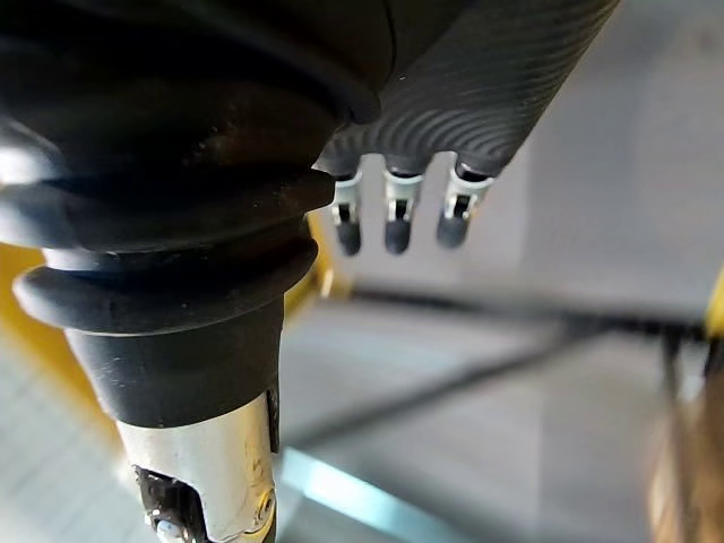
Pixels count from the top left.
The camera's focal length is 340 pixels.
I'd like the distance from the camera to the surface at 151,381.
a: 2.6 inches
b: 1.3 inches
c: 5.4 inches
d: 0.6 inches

a

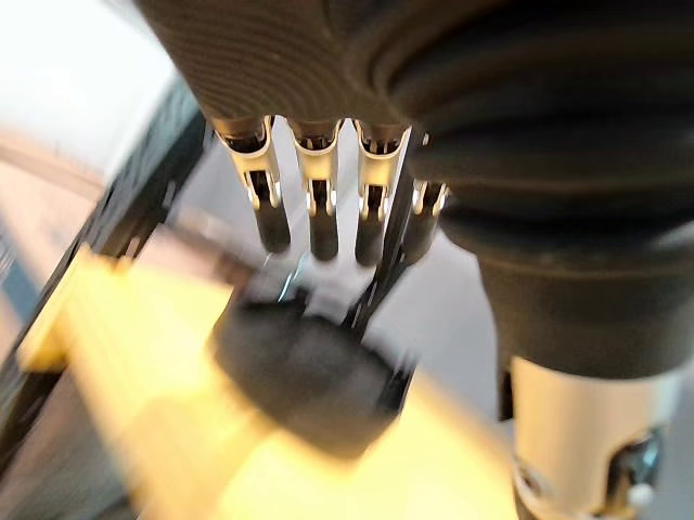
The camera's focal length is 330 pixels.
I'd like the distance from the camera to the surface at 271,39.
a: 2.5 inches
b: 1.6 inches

a

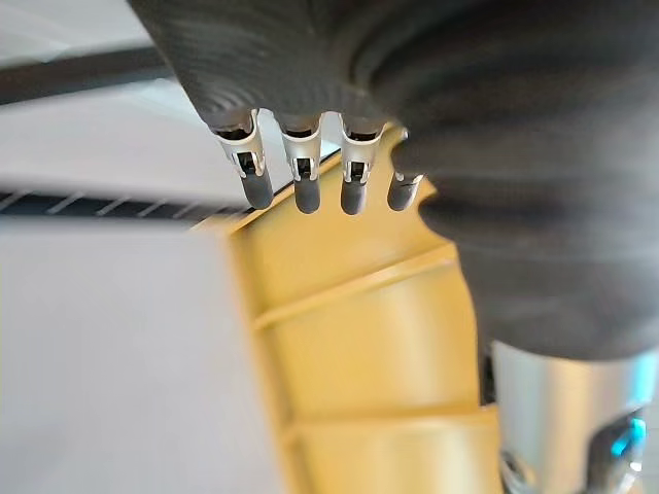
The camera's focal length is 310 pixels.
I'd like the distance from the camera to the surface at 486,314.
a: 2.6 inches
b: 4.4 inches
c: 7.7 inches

a

